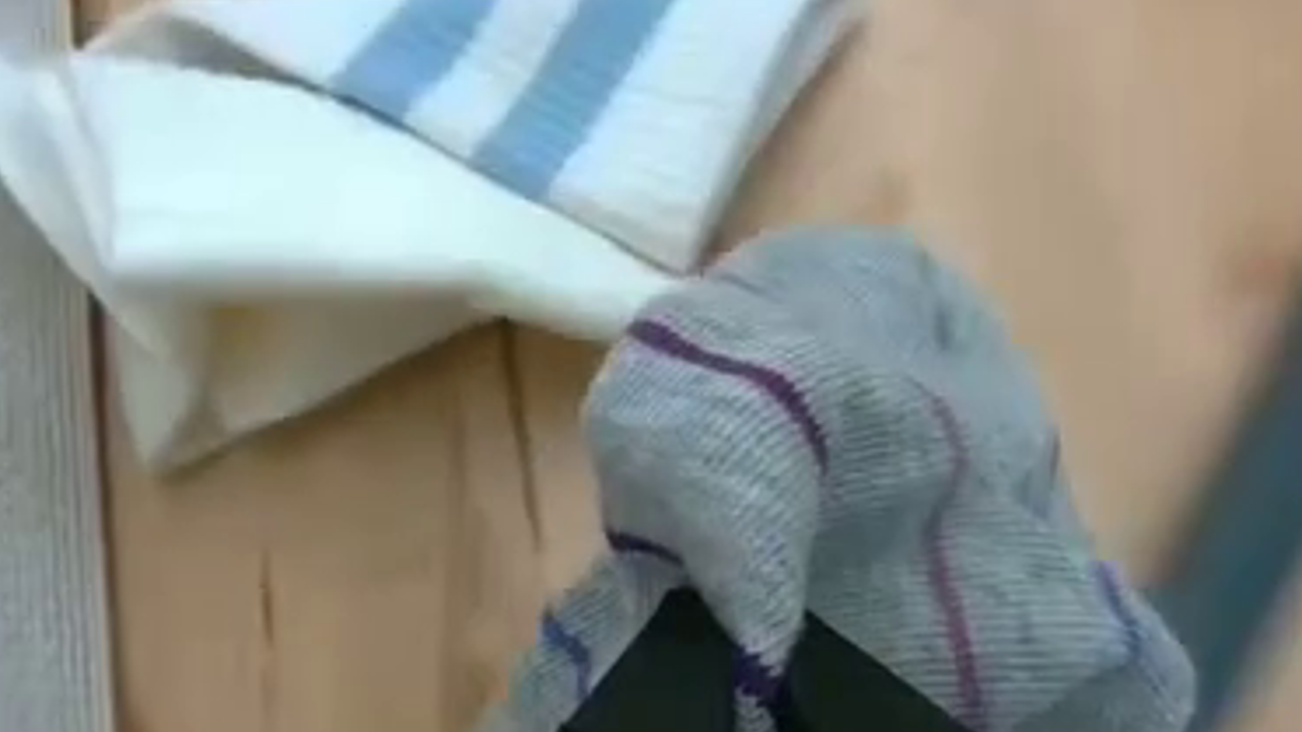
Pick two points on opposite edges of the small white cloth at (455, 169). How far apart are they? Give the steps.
Physical span ~ 14.4 cm
Edges: (63, 255), (792, 96)
Span in the image = sqrt((792 - 63)**2 + (255 - 96)**2) = 746 px
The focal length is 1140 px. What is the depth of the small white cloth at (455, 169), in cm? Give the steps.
Depth = focal length * physical span / span in the image = 1140 * 14.4 / 746 = 22.0 cm
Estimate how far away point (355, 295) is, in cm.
21.4
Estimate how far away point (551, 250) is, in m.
0.212
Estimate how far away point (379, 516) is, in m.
0.244
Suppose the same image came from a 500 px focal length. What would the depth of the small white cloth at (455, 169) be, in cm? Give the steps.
Depth = focal length * physical span / span in the image = 500 * 14.4 / 746 = 9.7 cm
